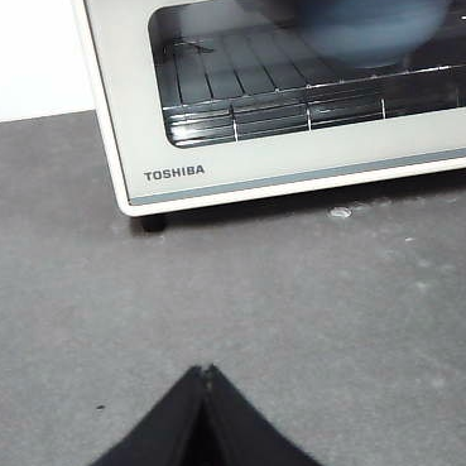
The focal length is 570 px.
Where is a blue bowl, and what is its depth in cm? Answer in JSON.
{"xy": [358, 27], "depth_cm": 35.3}
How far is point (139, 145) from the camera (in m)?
0.380
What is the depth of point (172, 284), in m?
0.370
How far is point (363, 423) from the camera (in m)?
0.260
